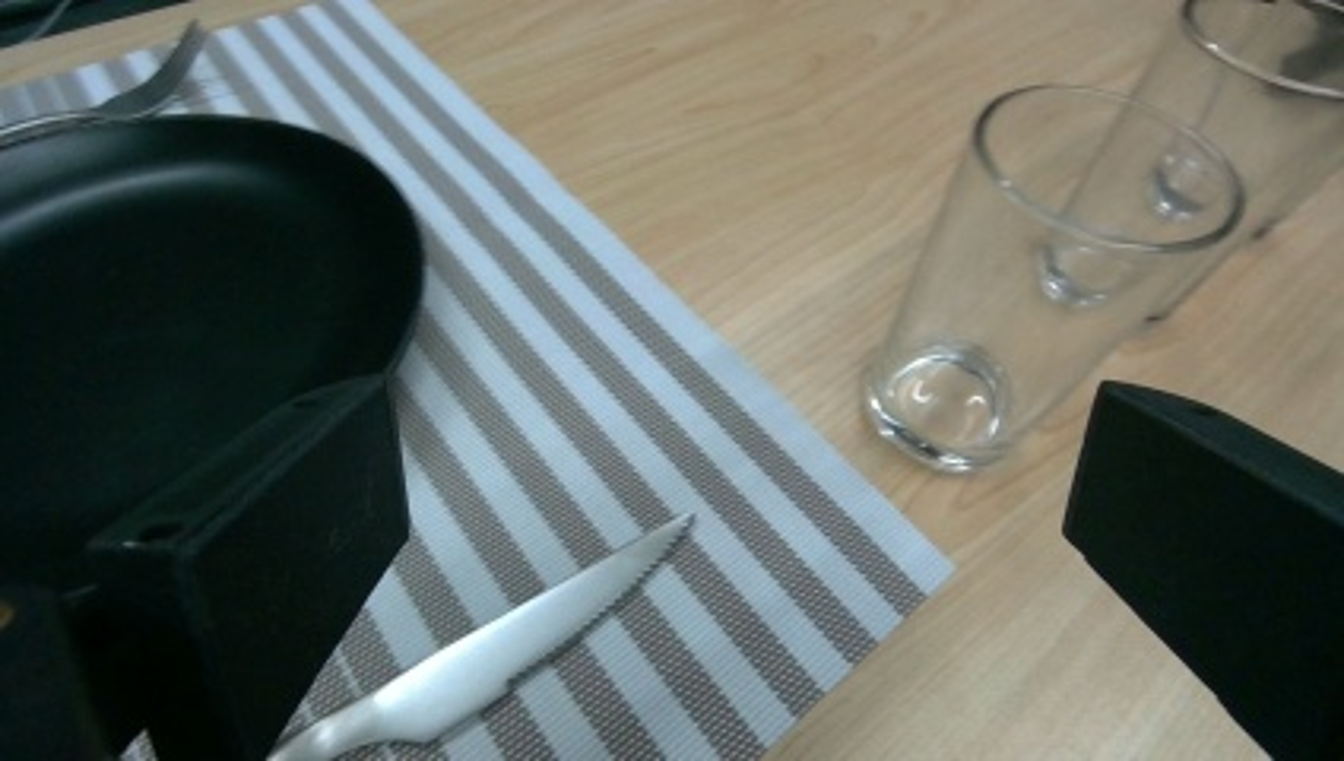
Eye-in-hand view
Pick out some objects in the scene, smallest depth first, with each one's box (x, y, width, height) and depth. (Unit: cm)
- clear drinking glass: [865, 86, 378, 386]; 15.4 cm
- silver serrated knife: [269, 514, 422, 247]; 18.9 cm
- striped placemat: [174, 0, 777, 758]; 24.7 cm
- black plate: [0, 117, 422, 476]; 26.2 cm
- silver fork: [0, 22, 206, 127]; 33.4 cm

